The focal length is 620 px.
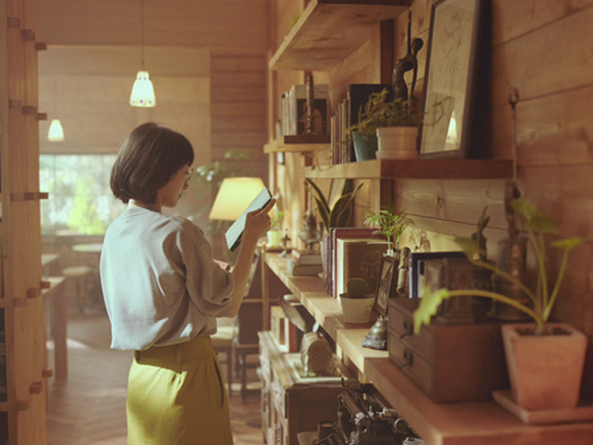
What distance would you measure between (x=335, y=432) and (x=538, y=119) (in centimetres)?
126

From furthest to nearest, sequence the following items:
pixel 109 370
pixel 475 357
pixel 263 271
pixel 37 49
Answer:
pixel 109 370, pixel 263 271, pixel 37 49, pixel 475 357

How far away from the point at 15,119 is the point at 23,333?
87cm

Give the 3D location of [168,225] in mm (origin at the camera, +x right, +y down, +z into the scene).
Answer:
(-358, 9, 1745)

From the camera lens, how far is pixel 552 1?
113 cm

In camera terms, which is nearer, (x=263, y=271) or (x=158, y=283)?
(x=158, y=283)

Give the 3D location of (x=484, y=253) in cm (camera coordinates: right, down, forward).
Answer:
(37, 6, 121)

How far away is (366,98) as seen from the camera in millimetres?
1957

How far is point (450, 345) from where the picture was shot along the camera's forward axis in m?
1.05

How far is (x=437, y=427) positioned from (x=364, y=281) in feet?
2.70

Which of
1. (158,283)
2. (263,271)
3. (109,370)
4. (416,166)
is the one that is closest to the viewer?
(416,166)

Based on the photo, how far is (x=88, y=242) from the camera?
26.8 ft

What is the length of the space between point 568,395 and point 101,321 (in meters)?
6.79

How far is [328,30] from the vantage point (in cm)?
223

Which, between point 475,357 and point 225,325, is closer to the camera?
point 475,357

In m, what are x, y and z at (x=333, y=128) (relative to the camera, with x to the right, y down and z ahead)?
(0.14, -0.36, 2.37)

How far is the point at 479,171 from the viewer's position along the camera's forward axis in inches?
49.8

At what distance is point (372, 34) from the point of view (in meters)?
2.15

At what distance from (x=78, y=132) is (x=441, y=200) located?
24.1 ft

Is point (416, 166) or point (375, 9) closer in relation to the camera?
point (416, 166)

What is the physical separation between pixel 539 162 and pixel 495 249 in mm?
249

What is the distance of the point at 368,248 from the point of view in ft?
6.18

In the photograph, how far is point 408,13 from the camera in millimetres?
1881
